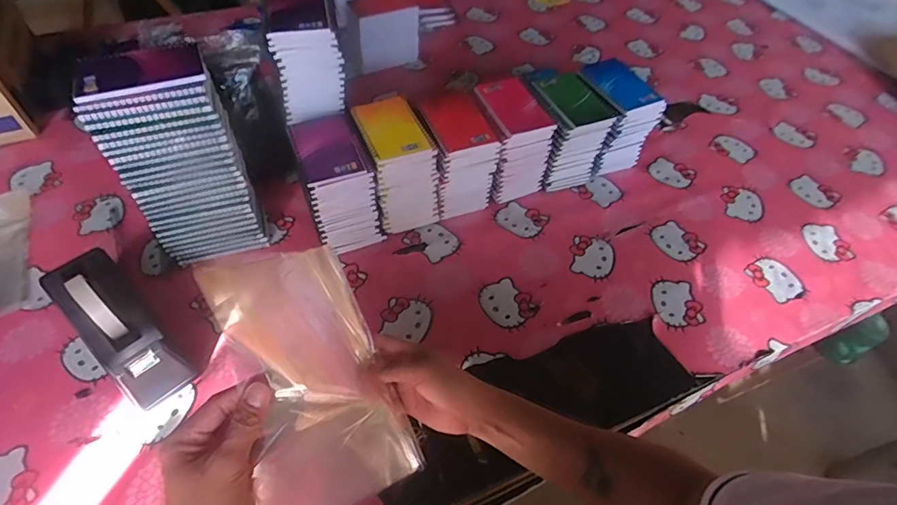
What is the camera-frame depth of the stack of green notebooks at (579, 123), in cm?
83.4
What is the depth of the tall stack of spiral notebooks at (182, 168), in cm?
65.6
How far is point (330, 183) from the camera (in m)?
0.68
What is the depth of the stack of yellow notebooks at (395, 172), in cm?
75.8
